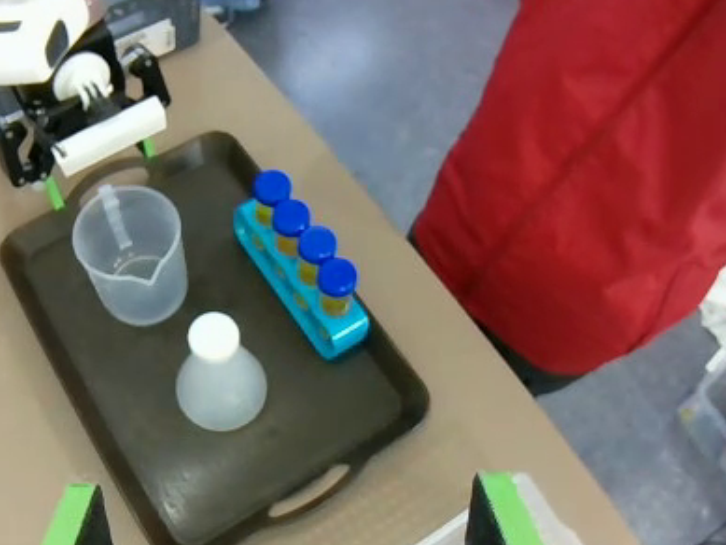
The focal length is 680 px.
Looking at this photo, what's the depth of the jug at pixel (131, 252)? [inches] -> Approximately 25.3 inches.
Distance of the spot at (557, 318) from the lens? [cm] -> Approximately 75.1 centimeters.
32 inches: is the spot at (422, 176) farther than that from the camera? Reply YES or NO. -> YES.
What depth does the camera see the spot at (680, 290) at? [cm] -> Approximately 65.1 centimeters.
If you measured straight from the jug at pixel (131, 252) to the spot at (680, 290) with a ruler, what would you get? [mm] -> Approximately 558 millimeters.
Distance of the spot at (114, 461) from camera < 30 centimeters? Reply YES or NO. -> NO.
